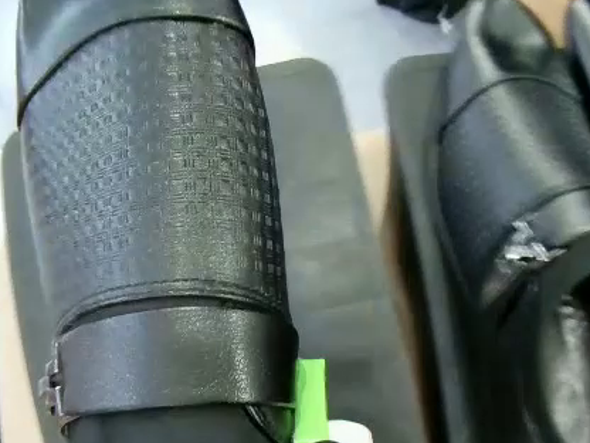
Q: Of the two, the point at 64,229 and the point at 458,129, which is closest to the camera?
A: point at 64,229
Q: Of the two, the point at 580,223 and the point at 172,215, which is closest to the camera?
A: point at 172,215
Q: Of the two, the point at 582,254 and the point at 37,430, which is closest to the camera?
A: point at 582,254
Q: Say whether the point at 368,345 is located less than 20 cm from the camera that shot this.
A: no
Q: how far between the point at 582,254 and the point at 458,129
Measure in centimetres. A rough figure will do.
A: 9
